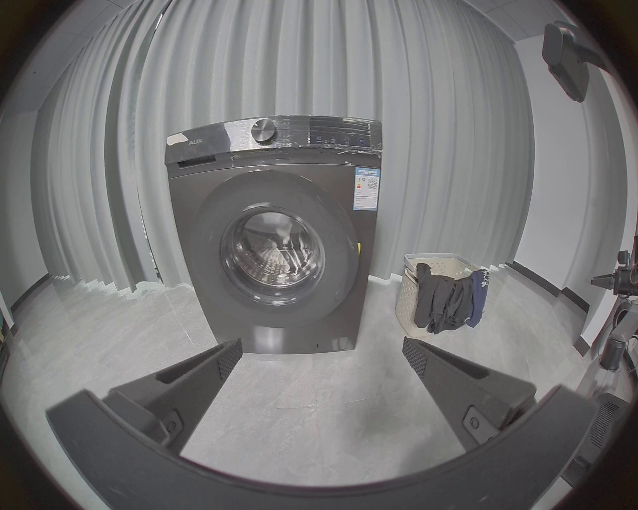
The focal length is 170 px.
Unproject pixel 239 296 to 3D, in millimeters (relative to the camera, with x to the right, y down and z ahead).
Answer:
(-248, 132, 508)

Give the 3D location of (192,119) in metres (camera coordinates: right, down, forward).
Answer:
(-0.707, -0.760, 0.678)

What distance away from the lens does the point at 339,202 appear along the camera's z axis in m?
0.435

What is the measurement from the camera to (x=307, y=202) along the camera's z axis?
39.6 cm

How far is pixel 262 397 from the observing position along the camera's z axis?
0.495 meters

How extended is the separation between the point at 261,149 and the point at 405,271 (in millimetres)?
762

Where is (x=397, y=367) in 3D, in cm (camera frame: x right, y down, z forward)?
(32.8, 47.1, 60.7)

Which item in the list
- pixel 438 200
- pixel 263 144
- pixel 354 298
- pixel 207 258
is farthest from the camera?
pixel 438 200

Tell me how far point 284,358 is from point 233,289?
390 millimetres

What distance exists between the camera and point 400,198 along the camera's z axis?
38.48 inches

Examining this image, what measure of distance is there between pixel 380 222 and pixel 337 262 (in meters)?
0.760

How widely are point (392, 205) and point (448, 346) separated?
859mm

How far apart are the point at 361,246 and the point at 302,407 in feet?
1.897

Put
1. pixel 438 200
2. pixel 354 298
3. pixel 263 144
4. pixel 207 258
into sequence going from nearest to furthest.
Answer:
pixel 263 144 < pixel 207 258 < pixel 354 298 < pixel 438 200

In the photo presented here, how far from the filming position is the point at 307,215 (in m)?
0.417

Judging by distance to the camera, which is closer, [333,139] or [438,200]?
[333,139]

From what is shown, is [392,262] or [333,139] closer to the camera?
[333,139]

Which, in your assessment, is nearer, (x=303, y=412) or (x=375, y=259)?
(x=303, y=412)

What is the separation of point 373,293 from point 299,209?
34.62 inches

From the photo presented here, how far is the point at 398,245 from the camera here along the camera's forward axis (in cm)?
119.0

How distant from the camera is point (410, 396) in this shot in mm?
481

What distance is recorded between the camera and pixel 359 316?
1.972 feet

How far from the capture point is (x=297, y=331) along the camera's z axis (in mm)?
606
